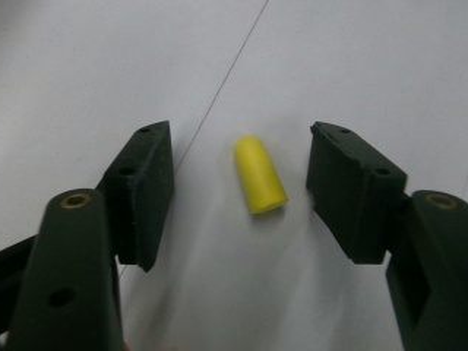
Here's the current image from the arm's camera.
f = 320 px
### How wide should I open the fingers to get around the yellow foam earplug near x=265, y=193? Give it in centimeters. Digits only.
1.1

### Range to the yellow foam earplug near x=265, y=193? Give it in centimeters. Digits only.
9.6

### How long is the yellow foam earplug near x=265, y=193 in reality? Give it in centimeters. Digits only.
2.5

